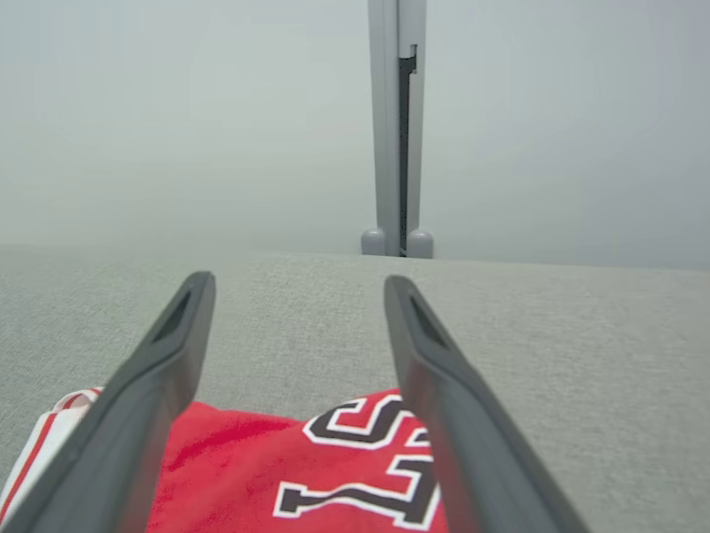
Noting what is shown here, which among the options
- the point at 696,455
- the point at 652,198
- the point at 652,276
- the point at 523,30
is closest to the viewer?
the point at 696,455

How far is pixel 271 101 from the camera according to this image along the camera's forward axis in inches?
24.34

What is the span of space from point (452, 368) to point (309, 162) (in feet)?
1.997

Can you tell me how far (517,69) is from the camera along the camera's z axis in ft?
1.781

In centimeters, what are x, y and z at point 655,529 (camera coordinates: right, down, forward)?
(12.5, 11.0, 18.9)

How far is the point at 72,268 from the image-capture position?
1.389 feet

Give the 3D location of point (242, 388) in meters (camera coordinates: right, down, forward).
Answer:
(-0.069, 0.075, 0.261)

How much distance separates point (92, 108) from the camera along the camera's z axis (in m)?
0.679

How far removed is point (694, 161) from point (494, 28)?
0.951ft

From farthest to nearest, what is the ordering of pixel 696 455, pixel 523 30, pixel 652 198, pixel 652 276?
pixel 652 198 → pixel 523 30 → pixel 652 276 → pixel 696 455

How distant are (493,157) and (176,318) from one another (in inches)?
22.95

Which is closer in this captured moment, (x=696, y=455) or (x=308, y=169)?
(x=696, y=455)

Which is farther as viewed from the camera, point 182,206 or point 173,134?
point 182,206

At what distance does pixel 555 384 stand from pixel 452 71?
0.432 metres

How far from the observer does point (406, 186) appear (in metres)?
0.674

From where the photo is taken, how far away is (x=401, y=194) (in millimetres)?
675

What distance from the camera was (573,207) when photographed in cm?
61.7

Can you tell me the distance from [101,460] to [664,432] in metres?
0.262

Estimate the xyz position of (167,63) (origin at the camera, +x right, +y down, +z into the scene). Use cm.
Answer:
(-28.0, -30.5, 61.6)

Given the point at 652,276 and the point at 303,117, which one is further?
the point at 303,117

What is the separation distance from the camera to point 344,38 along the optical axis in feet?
1.829

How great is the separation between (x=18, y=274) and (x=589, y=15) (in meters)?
0.681

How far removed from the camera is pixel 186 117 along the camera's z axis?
657mm
